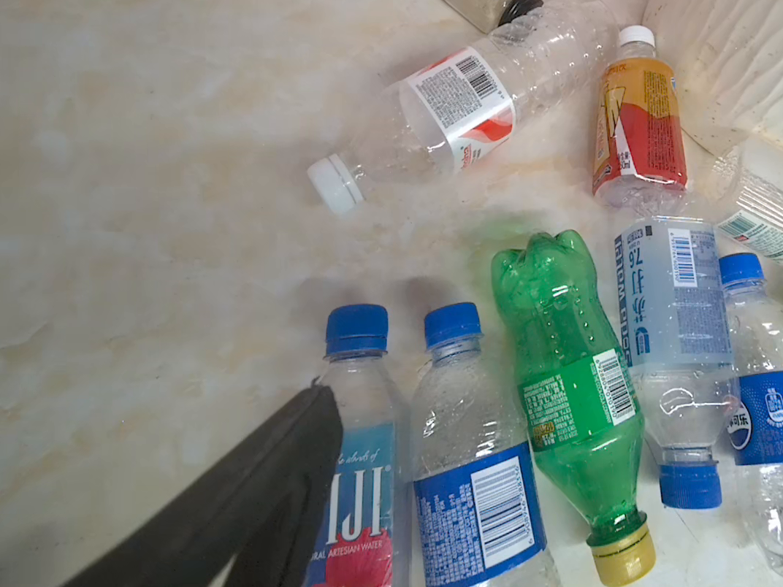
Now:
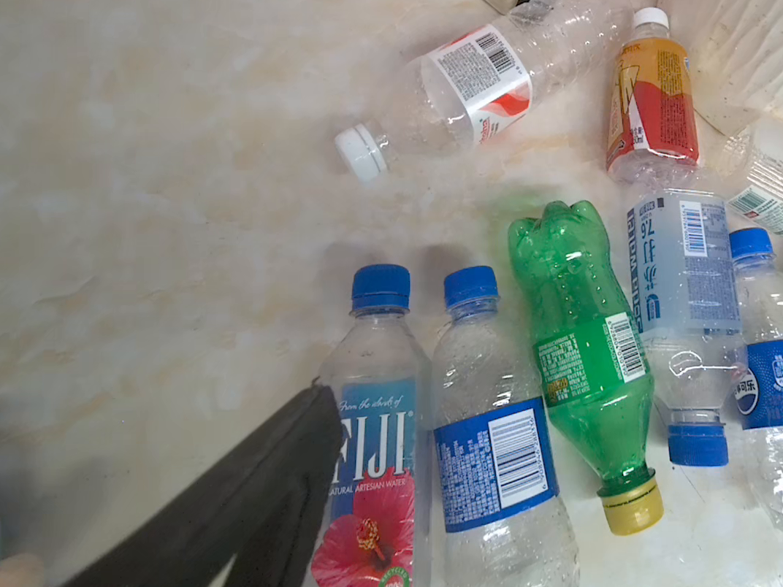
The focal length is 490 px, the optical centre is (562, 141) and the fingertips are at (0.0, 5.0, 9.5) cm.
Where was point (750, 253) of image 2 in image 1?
[741, 279]
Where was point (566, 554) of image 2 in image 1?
out of view
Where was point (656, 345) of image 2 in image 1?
[646, 380]
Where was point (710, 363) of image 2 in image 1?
[701, 400]
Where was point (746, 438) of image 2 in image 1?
[740, 472]
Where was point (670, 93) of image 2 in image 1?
[657, 116]
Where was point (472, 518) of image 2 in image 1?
[454, 579]
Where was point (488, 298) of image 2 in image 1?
[470, 337]
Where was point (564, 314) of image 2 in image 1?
[551, 353]
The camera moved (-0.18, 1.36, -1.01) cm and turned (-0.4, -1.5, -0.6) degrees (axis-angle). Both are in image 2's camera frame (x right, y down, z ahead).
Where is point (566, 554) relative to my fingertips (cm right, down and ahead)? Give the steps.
Same point in image 1: out of view, so can't triangulate
Estimated depth ≈ 22.2 cm
Right of the camera ≈ 0.2 cm
Down from the camera ≈ 17.6 cm
Offset = (right, down, depth) - fingertips = (0.2, 17.6, 22.2) - (0.0, 5.0, 9.5) = (0.2, 12.6, 12.7) cm
Between the fingers? no
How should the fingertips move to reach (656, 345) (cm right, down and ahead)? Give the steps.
Same point in image 1: (646, 380)
Lens distortion: small
Without the rotation = (646, 380) rotated by (0.4, 1.5, 0.6) degrees = (656, 378)
Shift in y = 378 - 345 = 33 px
Pixels from centre = 378 - 141 = 237 px
Depth = (focal length · move down - pixels from centre · move ahead) / shift = (490 · 1.36 - 237 · (-1.01)) / 33 = (666.4 - (-239.37)) / 33 = 905.77 / 33 = 27.4 cm
Right of the camera ≈ 5.2 cm
Down from the camera ≈ 10.7 cm
Offset = (right, down, depth) - fingertips = (5.2, 10.7, 27.4) - (0.0, 5.0, 9.5) = (5.2, 5.7, 17.9) cm
Between the fingers? no
